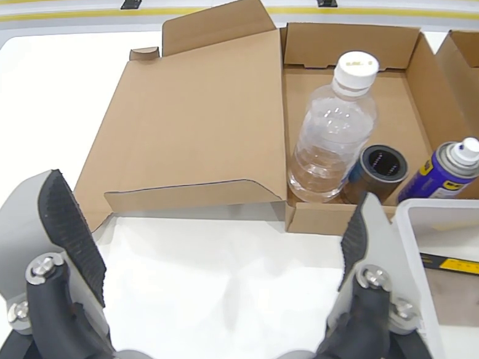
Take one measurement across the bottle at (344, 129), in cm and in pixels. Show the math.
True size ≈ 6.0 cm
Opposite edges: (304, 117), (369, 137)
Apparent size = sqrt((369 - 304)^2 + (137 - 117)^2) = 68 px
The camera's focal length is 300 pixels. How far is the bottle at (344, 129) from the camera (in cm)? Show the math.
Depth = focal length * true size / apparent size = 300 * 6.0 / 68 = 26.5 cm
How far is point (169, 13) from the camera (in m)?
2.13
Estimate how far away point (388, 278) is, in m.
0.09
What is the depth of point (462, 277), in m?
0.31
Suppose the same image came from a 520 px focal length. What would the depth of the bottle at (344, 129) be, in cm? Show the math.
Depth = focal length * true size / apparent size = 520 * 6.0 / 68 = 45.9 cm
